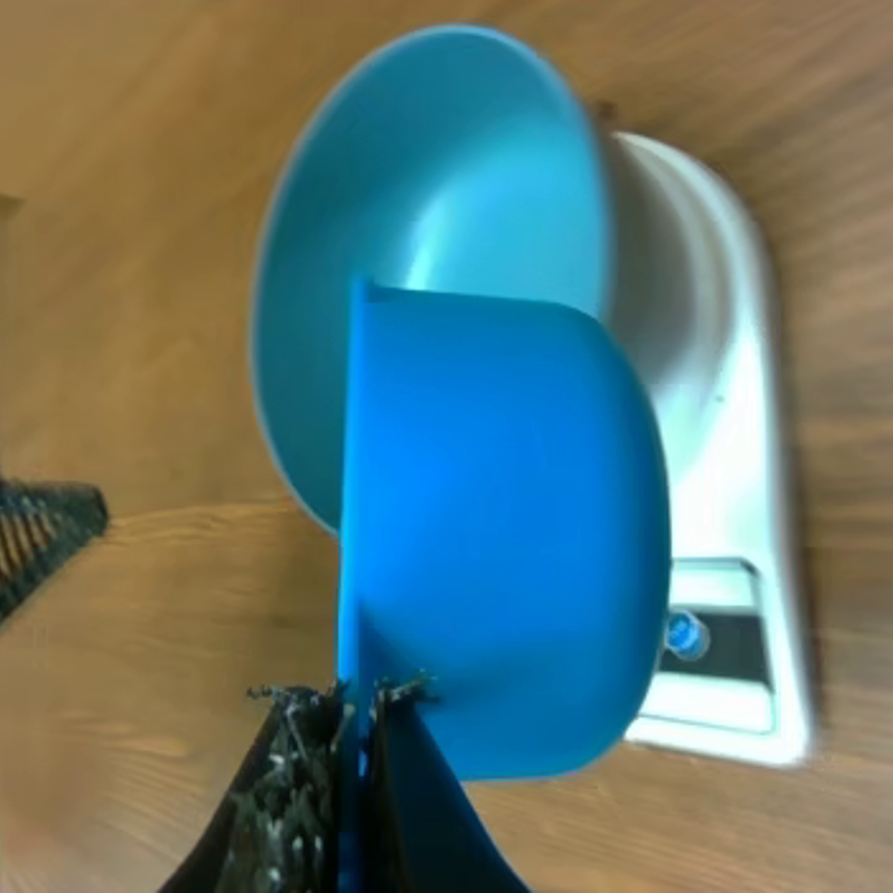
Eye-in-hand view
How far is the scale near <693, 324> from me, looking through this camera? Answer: 10.0 in from the camera.
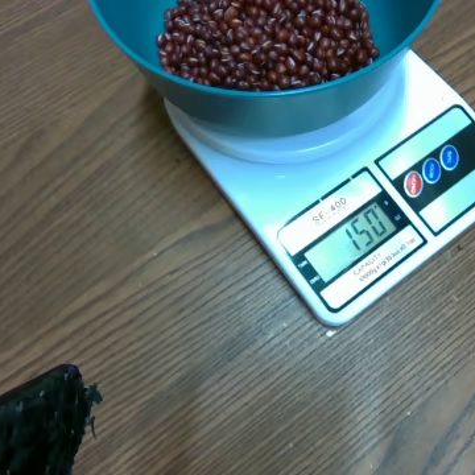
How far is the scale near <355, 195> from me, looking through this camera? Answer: 9.6 in from the camera.
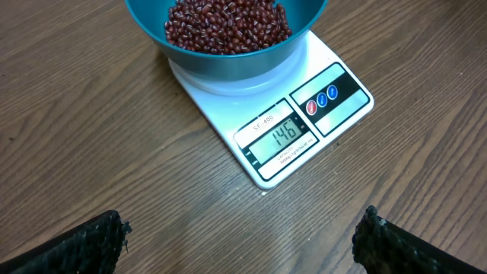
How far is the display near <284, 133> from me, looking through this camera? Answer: 9.4 in from the camera.
